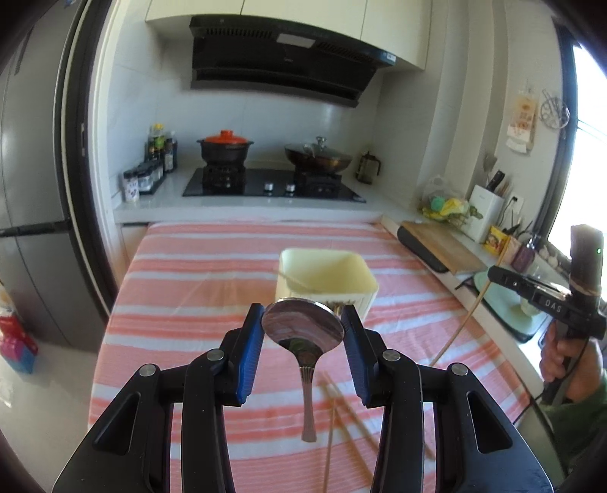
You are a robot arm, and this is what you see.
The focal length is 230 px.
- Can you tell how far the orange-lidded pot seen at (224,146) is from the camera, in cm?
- 82.5 centimeters
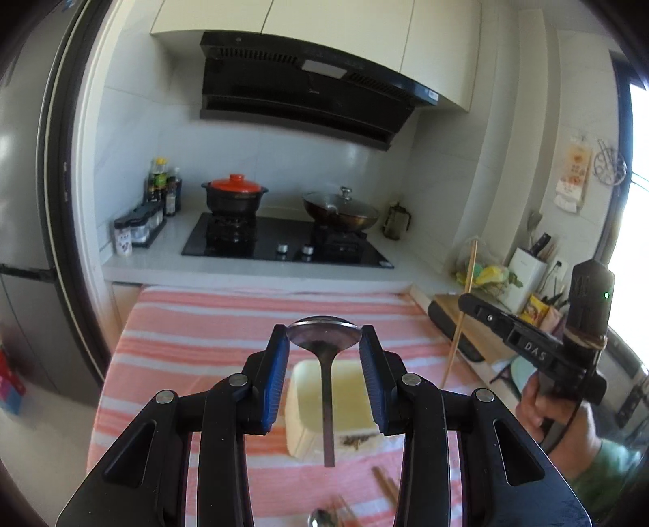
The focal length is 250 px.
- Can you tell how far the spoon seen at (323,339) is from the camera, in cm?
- 10.8 centimeters
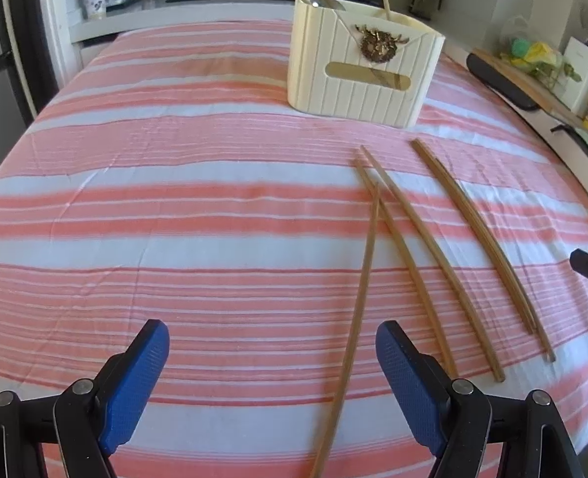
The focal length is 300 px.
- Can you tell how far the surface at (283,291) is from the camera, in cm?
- 18.1 centimeters
